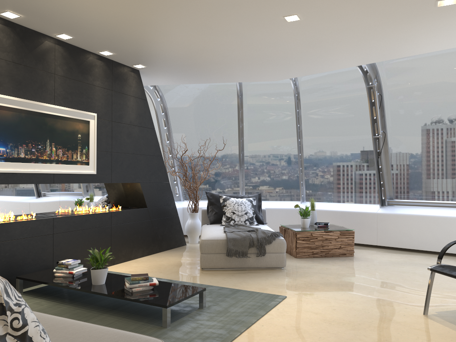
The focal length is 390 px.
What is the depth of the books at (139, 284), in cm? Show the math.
Opposite edges: (124, 285), (158, 284)
Actual size ≈ 31.7 cm
Size in the image = sqrt((158 - 124)^2 + (285 - 284)^2) = 34 px
Distance = focal length * actual size / size in the image = 390 * 31.7 / 34 = 363.6 cm
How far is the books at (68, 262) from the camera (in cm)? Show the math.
Opposite edges: (57, 262), (80, 261)
Actual size ≈ 24.8 cm
Size in the image = sqrt((80 - 57)^2 + (262 - 261)^2) = 23 px
Distance = focal length * actual size / size in the image = 390 * 24.8 / 23 = 420.5 cm
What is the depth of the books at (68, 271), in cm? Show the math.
Opposite edges: (53, 273), (87, 270)
Actual size ≈ 35.6 cm
Size in the image = sqrt((87 - 53)^2 + (273 - 270)^2) = 34 px
Distance = focal length * actual size / size in the image = 390 * 35.6 / 34 = 408.4 cm
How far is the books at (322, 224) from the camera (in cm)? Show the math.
Opposite edges: (314, 225), (328, 225)
Actual size ≈ 24.1 cm
Size in the image = 328 - 314 = 14 px
Distance = focal length * actual size / size in the image = 390 * 24.1 / 14 = 671.4 cm
